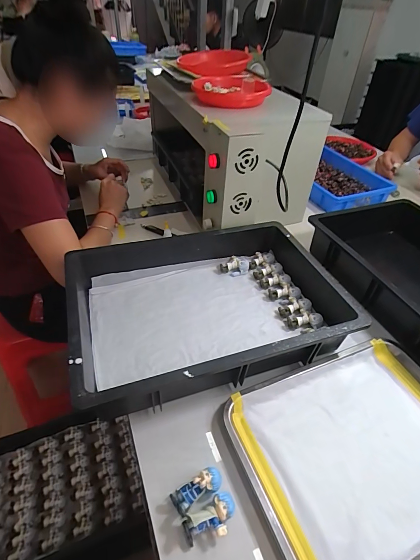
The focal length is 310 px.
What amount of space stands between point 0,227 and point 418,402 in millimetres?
845

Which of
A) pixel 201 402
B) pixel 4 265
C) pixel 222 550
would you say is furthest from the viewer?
pixel 4 265

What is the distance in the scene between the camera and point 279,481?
1.319ft

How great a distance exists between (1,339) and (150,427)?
0.69m

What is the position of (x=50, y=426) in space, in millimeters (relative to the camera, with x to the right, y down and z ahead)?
(-442, 406, 870)

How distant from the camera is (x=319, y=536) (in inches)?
14.29

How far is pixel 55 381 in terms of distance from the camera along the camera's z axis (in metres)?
1.00

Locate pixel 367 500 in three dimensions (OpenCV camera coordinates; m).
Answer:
(0.196, 0.274, 0.390)

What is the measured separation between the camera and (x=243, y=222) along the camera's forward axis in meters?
0.71

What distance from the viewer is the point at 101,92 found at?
0.63 metres

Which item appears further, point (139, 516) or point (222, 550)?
point (139, 516)

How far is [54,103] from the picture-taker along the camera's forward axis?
673 mm

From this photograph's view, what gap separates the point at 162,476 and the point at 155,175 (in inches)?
34.71

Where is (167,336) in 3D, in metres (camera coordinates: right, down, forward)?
(-0.077, 0.100, 0.560)

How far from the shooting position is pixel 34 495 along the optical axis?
2.516 ft

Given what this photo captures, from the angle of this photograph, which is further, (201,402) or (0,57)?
(0,57)

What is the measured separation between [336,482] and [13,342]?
89.6 centimetres

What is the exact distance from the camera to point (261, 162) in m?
0.62

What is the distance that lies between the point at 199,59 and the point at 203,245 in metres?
0.69

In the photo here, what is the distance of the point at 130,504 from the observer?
0.76 metres

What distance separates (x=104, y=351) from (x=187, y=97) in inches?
24.51

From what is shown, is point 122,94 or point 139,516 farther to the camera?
point 122,94

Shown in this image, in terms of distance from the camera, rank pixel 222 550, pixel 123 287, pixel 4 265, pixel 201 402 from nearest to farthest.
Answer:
pixel 222 550
pixel 201 402
pixel 123 287
pixel 4 265
